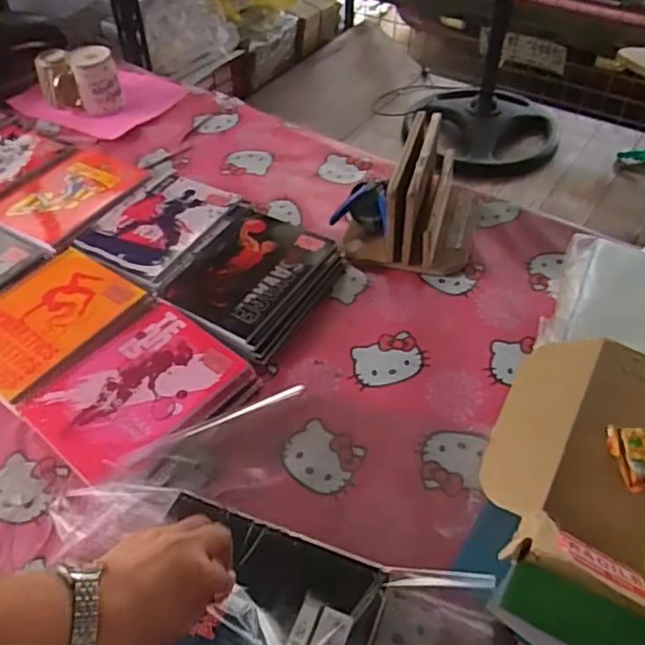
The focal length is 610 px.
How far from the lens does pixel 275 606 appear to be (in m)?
0.478

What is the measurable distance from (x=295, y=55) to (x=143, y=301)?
1204 millimetres

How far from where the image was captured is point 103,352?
67.8cm

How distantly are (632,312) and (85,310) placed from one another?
610mm

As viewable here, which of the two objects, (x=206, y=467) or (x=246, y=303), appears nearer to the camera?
(x=206, y=467)

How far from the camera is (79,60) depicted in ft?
3.333

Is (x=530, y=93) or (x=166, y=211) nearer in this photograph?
(x=166, y=211)

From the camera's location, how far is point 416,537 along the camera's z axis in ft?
1.840

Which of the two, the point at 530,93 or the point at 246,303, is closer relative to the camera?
the point at 246,303

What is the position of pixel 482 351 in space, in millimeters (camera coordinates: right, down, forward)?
(185, 34, 700)

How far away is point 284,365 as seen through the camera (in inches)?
27.68

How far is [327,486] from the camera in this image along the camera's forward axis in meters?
0.605

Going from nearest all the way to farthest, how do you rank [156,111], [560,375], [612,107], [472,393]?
1. [560,375]
2. [472,393]
3. [156,111]
4. [612,107]

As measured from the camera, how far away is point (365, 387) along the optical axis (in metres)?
0.680

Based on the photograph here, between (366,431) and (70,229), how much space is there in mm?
500

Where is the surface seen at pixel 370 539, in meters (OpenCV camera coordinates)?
(0.045, 0.202, 0.565)

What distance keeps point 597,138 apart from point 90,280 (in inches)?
53.70

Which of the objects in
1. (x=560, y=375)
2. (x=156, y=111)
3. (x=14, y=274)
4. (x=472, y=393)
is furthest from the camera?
(x=156, y=111)

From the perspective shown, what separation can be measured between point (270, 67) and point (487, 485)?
1301 millimetres

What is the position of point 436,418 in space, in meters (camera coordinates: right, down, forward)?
(0.121, 0.102, 0.646)

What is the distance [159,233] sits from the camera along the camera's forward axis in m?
0.822

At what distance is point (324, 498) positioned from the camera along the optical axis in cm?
59.8

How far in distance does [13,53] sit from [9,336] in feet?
2.653
